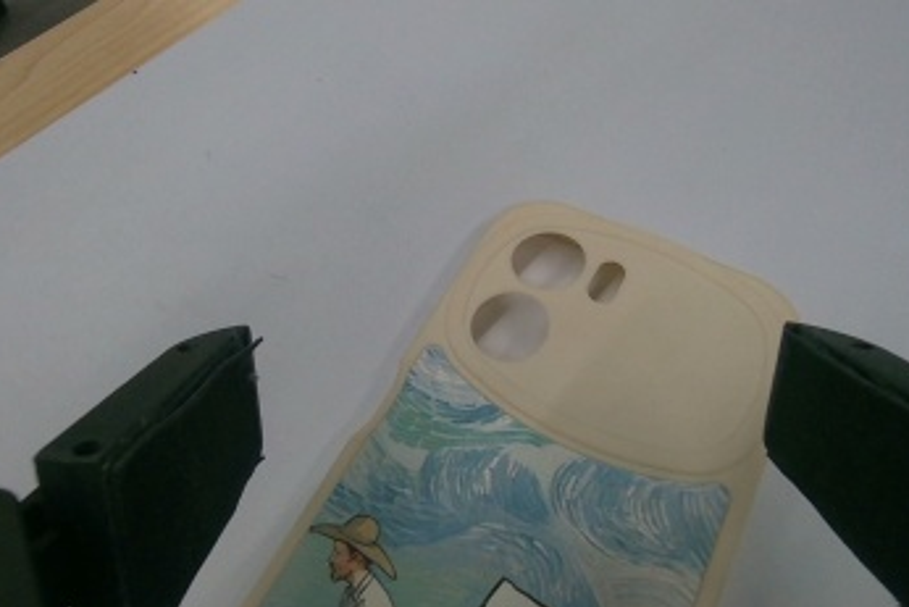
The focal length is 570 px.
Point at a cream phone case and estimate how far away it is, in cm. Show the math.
Position in the image: (532, 503)
Opposite edges: (381, 410), (740, 530)
Apparent span = √((740 − 381)² + (530 − 410)²) = 379 px
Actual span ≈ 7.8 cm
Distance from the camera = focal length × actual span ÷ apparent span = 570 × 7.8 ÷ 379 = 11.7 cm
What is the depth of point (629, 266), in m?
0.141
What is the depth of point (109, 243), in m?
0.177
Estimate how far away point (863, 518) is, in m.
0.072
